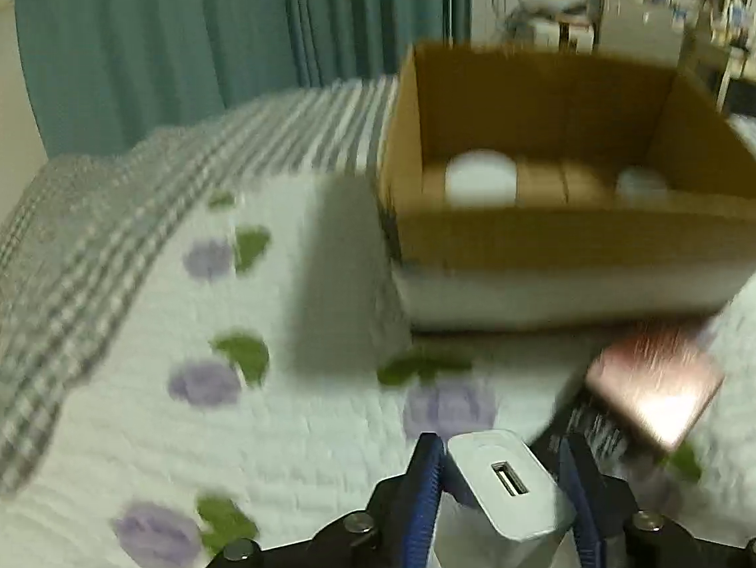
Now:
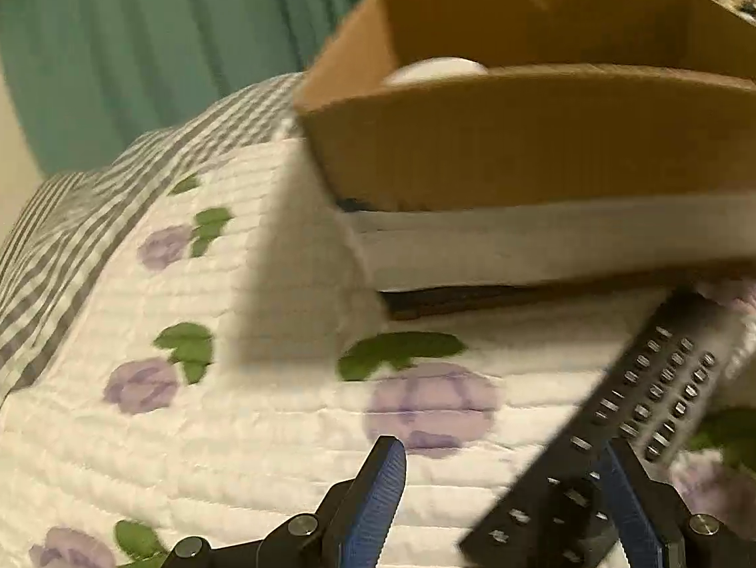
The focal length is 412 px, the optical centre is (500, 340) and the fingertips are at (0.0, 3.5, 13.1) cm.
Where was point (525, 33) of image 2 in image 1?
[533, 105]
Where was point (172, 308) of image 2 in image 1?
[223, 315]
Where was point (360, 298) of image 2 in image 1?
[391, 319]
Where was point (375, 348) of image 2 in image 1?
[406, 360]
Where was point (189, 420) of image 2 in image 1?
[255, 415]
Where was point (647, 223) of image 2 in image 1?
[615, 288]
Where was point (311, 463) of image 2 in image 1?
[365, 453]
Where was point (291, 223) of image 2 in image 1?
[327, 249]
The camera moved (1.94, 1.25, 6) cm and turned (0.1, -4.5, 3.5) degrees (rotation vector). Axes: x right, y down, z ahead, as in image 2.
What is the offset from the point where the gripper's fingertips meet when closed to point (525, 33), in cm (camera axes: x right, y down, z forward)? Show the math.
Same point in image 1: (533, 105)
Lens distortion: too large to triangulate
Depth ≈ 22.0 cm
Right of the camera ≈ 1.6 cm
Down from the camera ≈ -20.7 cm
From the fingertips = (right, down, depth) - fingertips = (1.6, -20.7, 22.0) - (0.0, 3.5, 13.1) = (1.6, -24.2, 8.9) cm
Would closing now pinch that exact spot? no
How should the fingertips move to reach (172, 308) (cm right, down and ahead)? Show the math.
Same point in image 1: (223, 315)
Lens distortion: too large to triangulate
Depth ≈ 16.5 cm
Right of the camera ≈ -17.3 cm
Down from the camera ≈ -1.7 cm
From the fingertips = (right, down, depth) - fingertips = (-17.3, -1.7, 16.5) - (0.0, 3.5, 13.1) = (-17.3, -5.2, 3.4) cm
Would closing now pinch that exact spot? no
